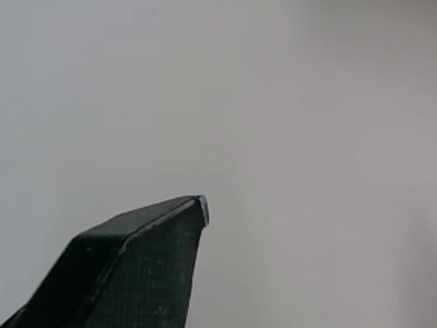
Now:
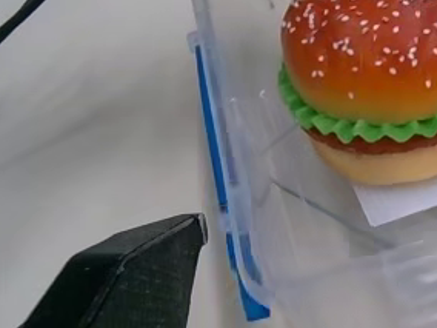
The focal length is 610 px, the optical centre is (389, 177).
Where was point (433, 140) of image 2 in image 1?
moved
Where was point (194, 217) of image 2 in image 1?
on the gripper
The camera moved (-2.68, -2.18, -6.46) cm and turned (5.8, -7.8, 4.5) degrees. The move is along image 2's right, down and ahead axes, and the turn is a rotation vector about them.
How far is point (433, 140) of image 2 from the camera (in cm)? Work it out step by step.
Same point in image 1: it moved, so can't triangulate
Depth ≈ 23.0 cm
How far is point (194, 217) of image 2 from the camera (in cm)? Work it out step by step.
Same point in image 1: it moves with the camera, so can't triangulate
Depth ≈ 9.8 cm
